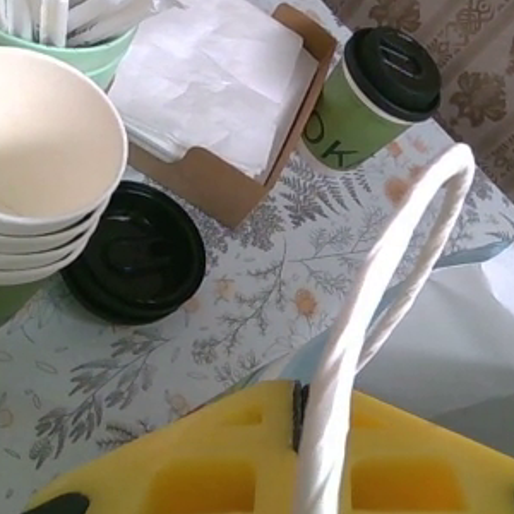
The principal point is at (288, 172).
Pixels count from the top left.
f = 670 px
How is the white handle positioned relative to the camera? Give its x, y, z in cm, where the axes are x forward, y left, z up.
(6.9, -0.4, -2.9)

Determine the 3D coordinates of the black lid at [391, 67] in the camera frame, defined as x forward, y left, z up, and express them in cm.
(50.7, -7.8, 7.9)

